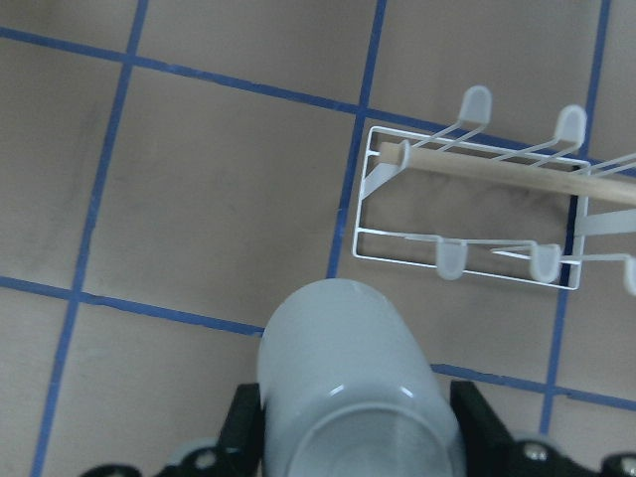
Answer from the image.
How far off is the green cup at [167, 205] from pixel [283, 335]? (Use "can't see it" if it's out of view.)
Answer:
can't see it
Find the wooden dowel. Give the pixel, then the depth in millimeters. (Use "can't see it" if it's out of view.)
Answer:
[498, 170], 293 mm
